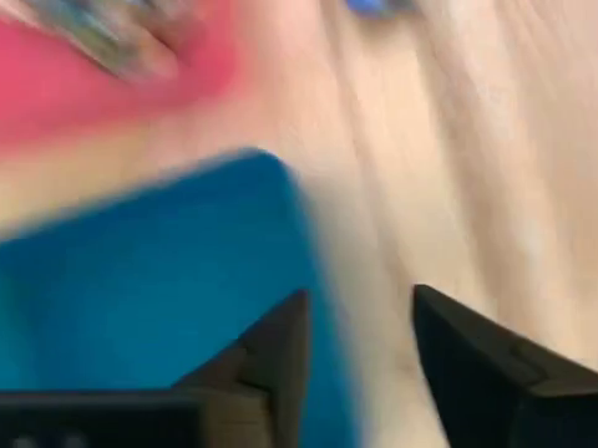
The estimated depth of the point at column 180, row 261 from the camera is 27.2 cm.
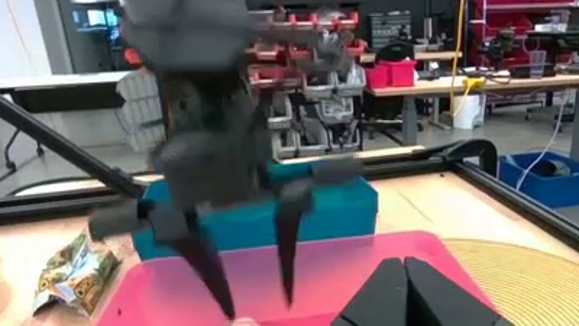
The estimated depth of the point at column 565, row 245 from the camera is 47.1 cm.
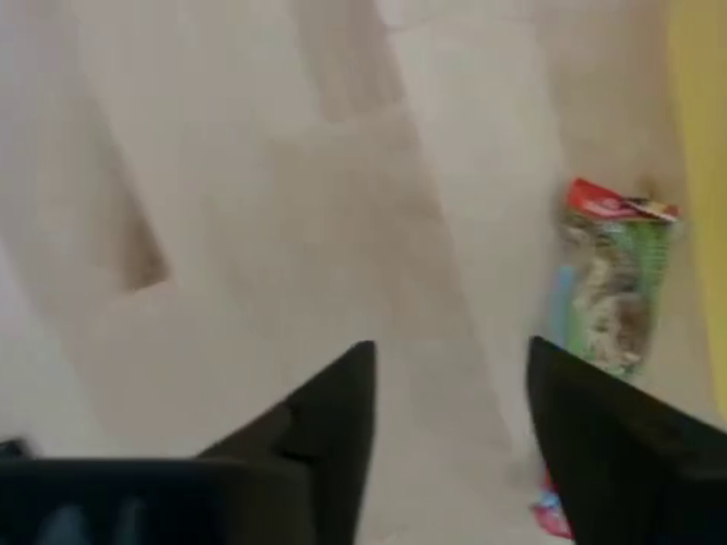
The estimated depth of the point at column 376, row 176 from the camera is 16.3 cm.
